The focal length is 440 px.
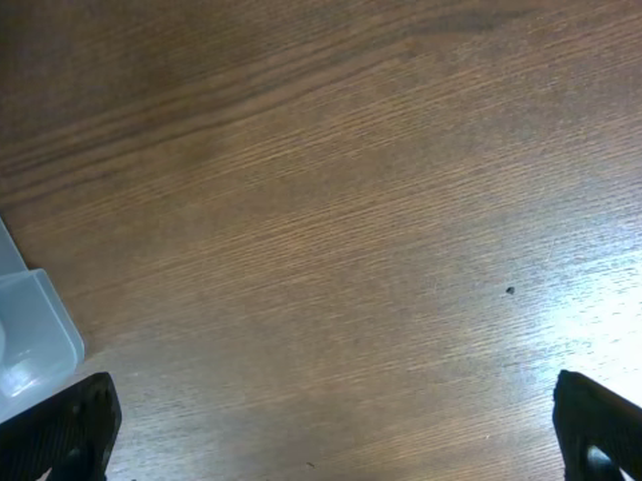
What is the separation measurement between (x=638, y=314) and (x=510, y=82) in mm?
157

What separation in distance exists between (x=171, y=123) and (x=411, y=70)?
0.145 meters

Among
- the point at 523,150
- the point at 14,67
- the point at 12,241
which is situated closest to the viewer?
the point at 523,150

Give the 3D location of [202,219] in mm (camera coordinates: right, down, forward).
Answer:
(-74, -13, 273)

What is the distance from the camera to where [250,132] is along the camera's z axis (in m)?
0.260

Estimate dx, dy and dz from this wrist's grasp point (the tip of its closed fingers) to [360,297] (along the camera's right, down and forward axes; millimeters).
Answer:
(24, 1, 176)

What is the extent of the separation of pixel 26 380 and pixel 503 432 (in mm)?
326

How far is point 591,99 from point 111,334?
0.330 metres

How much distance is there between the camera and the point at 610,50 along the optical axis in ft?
0.754

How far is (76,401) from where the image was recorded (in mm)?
84

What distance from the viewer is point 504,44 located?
23.5 centimetres

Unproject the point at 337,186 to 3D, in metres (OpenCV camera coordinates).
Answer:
(0.010, -0.032, 0.260)

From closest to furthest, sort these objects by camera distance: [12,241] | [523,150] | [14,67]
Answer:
[523,150] < [14,67] < [12,241]

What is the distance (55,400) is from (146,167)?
0.213 meters

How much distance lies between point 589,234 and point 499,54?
115mm

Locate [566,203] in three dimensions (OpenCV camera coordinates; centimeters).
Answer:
(14.1, -2.1, 24.7)

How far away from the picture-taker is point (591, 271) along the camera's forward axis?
252 mm

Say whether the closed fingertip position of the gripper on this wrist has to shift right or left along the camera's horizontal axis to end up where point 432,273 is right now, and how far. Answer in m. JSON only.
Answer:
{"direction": "right", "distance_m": 0.067}

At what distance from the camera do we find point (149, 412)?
0.996 feet

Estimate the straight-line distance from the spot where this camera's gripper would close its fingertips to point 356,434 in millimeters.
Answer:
217

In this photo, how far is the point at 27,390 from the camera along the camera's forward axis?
30.5 cm

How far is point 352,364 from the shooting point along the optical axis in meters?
0.280

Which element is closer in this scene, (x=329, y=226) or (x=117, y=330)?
(x=329, y=226)

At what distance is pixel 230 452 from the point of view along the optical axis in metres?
0.302

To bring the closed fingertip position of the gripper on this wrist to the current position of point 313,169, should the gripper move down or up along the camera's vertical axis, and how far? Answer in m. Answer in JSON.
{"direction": "up", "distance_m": 0.077}

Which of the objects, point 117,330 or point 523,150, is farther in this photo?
point 117,330

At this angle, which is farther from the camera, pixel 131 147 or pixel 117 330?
pixel 117 330
